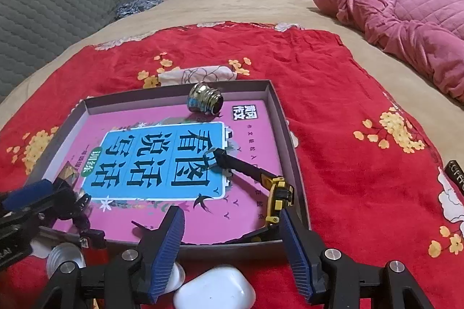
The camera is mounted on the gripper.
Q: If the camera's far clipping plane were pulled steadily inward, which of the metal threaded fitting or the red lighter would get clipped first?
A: the metal threaded fitting
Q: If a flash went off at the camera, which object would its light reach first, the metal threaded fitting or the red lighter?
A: the red lighter
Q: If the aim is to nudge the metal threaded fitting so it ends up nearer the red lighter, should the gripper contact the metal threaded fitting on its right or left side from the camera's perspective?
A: right
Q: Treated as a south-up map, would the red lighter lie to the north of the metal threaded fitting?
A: yes
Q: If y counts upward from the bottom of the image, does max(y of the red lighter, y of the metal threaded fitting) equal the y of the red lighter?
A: no
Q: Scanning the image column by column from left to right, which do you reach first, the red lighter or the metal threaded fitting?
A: the red lighter
